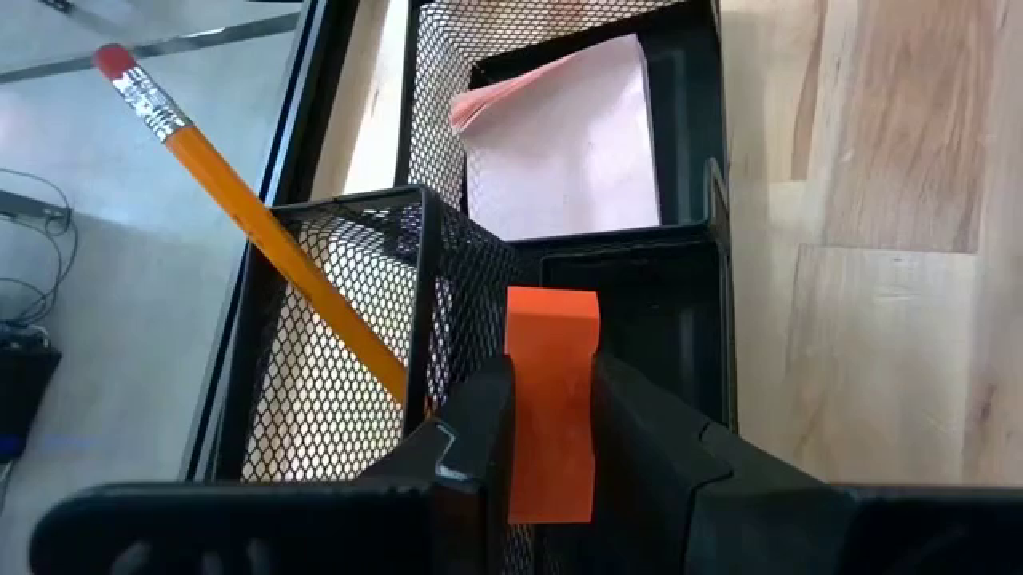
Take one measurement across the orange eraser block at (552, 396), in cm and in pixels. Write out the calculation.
Physical size ≈ 4.5 cm
Endpoints: (552, 289), (552, 521)
Size in the image = 521 − 289 = 232 px
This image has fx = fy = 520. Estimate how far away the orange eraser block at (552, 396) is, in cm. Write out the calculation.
Distance = focal length × physical size ÷ size in the image = 520 × 4.5 ÷ 232 = 10.1 cm
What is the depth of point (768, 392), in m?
0.159
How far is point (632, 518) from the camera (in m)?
0.083
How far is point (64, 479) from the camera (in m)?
1.859
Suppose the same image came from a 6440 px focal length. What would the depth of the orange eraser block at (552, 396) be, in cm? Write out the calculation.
Distance = focal length × physical size ÷ size in the image = 6440 × 4.5 ÷ 232 = 124.9 cm
